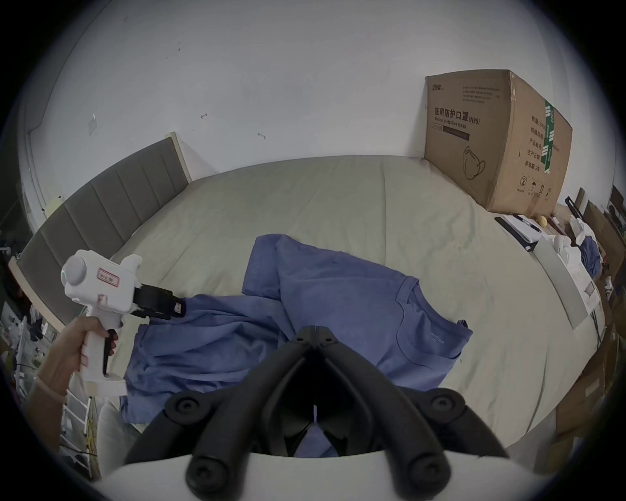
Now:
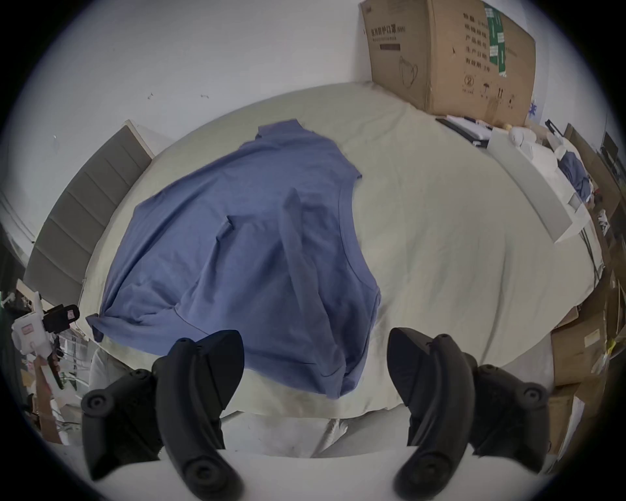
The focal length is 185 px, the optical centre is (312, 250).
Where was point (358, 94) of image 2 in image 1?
[423, 177]
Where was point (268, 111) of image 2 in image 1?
[336, 175]
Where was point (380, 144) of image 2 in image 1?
[470, 254]
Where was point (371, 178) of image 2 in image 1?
[473, 296]
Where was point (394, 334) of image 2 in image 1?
on the gripper
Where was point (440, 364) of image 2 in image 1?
on the gripper
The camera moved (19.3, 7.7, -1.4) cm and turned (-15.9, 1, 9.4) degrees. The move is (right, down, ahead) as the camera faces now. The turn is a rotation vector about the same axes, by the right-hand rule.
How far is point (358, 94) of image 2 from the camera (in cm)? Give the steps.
Match in image 1: (423, 177)
Lens distortion: too large to triangulate
Depth ≈ 53.0 cm
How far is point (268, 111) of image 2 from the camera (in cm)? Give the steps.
Match in image 1: (336, 175)
Lens distortion: too large to triangulate
Depth ≈ 57.9 cm
